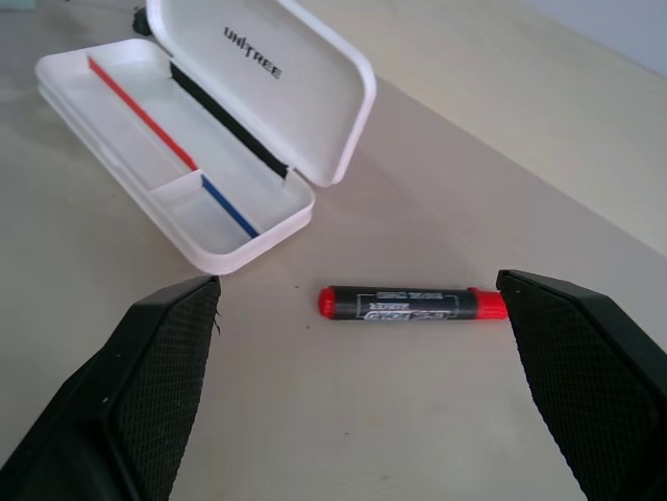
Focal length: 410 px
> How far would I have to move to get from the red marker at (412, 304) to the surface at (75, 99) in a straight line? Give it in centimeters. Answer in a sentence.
The segment joining the red marker at (412, 304) and the surface at (75, 99) has a length of 26.0 centimeters.
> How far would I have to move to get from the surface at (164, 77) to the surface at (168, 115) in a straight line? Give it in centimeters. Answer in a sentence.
The segment joining the surface at (164, 77) and the surface at (168, 115) has a length of 4.4 centimeters.
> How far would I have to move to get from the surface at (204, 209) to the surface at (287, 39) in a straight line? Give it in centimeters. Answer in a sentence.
The segment joining the surface at (204, 209) and the surface at (287, 39) has a length of 11.1 centimeters.
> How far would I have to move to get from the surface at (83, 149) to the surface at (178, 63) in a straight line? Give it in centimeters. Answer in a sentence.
The segment joining the surface at (83, 149) and the surface at (178, 63) has a length of 9.9 centimeters.
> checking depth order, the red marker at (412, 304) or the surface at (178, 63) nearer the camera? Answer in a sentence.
Depth-wise, of the red marker at (412, 304) and the surface at (178, 63), the nearer is the red marker at (412, 304).
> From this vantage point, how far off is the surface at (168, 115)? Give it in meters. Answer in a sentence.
In this image, the depth of the surface at (168, 115) is roughly 0.292 meters.
